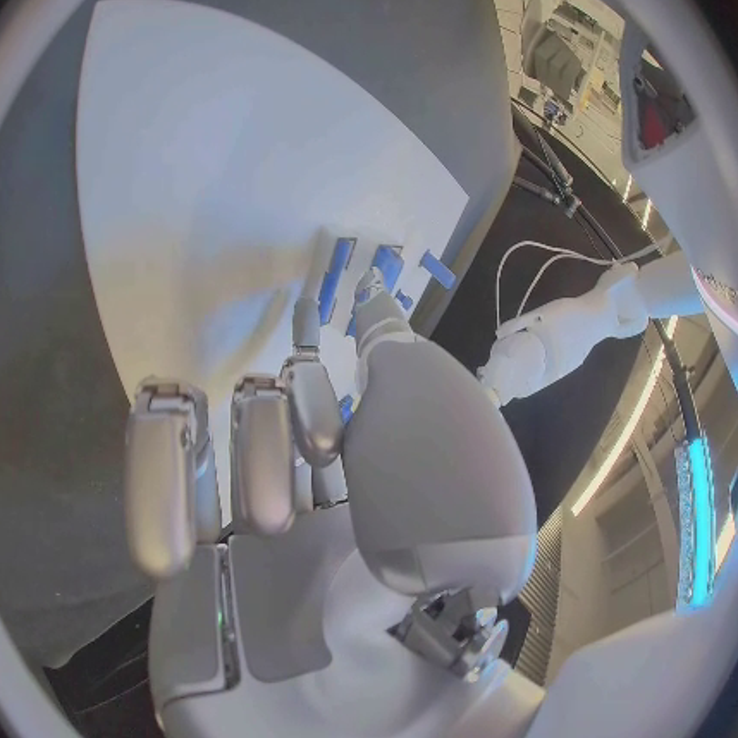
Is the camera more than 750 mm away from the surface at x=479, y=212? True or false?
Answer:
False
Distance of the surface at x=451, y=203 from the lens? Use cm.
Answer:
The surface at x=451, y=203 sits about 25.7 cm away.
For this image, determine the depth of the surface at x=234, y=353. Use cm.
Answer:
The camera is 12.0 cm from the surface at x=234, y=353.
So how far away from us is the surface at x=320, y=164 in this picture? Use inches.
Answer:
The depth is 3.7 in.
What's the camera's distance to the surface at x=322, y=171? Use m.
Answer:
Estimated at 0.098 m.
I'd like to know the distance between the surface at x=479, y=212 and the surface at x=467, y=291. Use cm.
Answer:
My estimate is 36.8 cm.
